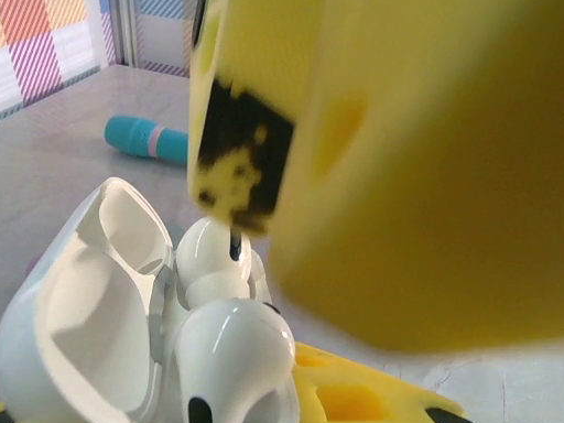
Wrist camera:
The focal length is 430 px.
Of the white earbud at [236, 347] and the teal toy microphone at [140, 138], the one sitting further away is the teal toy microphone.
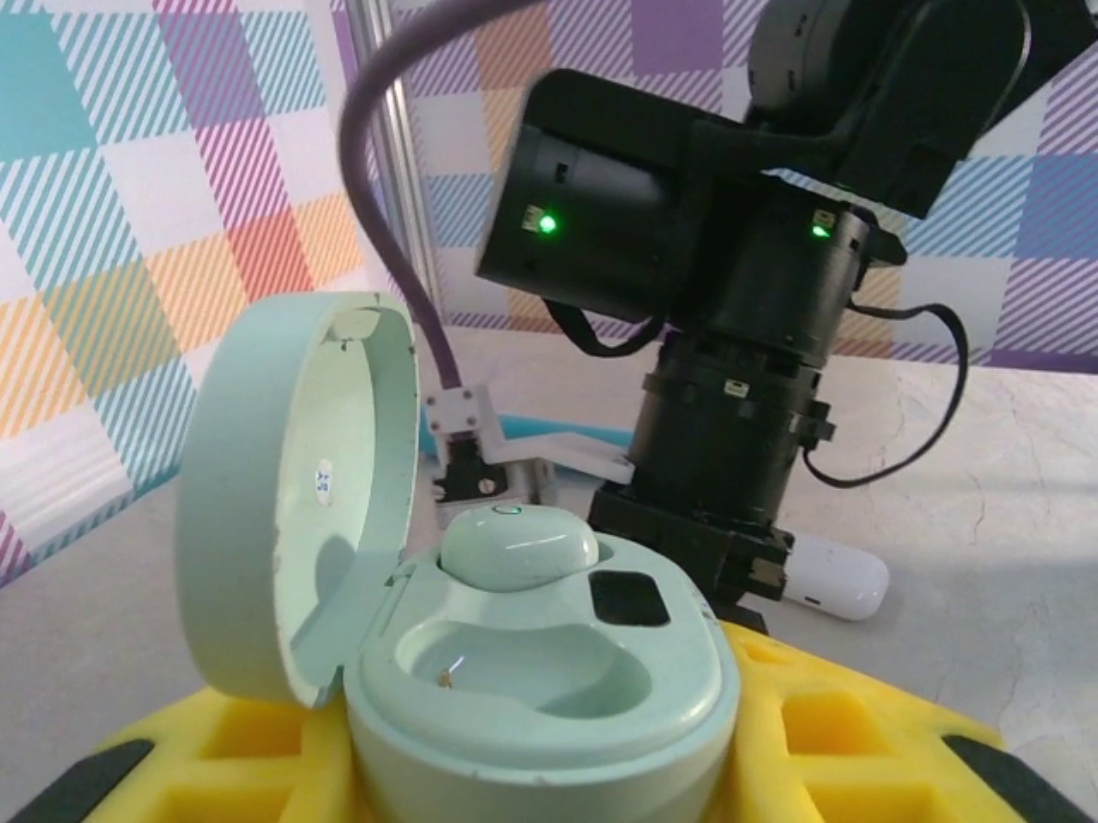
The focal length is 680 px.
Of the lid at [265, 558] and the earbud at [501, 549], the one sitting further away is the earbud.
